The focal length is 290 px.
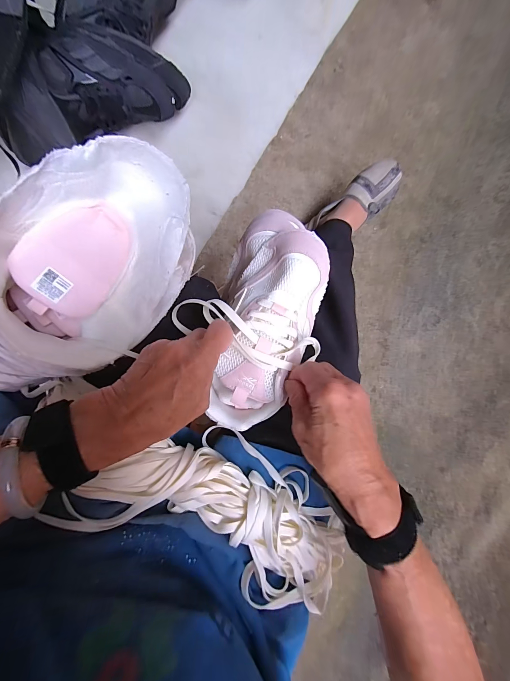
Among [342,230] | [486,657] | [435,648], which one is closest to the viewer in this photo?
[435,648]

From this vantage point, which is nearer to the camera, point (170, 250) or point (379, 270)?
point (170, 250)

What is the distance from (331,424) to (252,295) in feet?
0.511

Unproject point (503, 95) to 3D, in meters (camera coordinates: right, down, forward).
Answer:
(0.652, -0.642, 0.759)

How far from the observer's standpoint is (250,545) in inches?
11.73

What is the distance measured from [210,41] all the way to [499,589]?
1640 mm

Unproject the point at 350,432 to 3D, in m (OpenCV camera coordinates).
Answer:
(0.074, 0.071, 0.224)

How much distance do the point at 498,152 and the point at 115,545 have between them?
1135 mm

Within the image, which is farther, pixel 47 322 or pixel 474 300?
pixel 474 300

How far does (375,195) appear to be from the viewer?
1.830 ft

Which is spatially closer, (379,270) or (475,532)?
(379,270)

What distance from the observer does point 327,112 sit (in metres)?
0.674

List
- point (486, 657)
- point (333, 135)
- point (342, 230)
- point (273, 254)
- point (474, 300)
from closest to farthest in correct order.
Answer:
point (273, 254)
point (342, 230)
point (333, 135)
point (474, 300)
point (486, 657)

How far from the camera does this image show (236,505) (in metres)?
0.301

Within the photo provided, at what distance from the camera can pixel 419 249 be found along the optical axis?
0.740 meters

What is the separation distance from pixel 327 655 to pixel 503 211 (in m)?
1.281

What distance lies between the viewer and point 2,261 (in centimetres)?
25.1

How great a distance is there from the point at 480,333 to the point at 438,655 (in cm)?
79.2

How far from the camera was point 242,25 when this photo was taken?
0.637 meters

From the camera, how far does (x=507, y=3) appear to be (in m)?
0.727

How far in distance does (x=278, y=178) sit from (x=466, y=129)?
1.718 ft

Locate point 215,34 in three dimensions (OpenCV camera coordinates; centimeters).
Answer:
(-8.6, -66.9, 63.1)

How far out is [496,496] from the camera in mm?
822
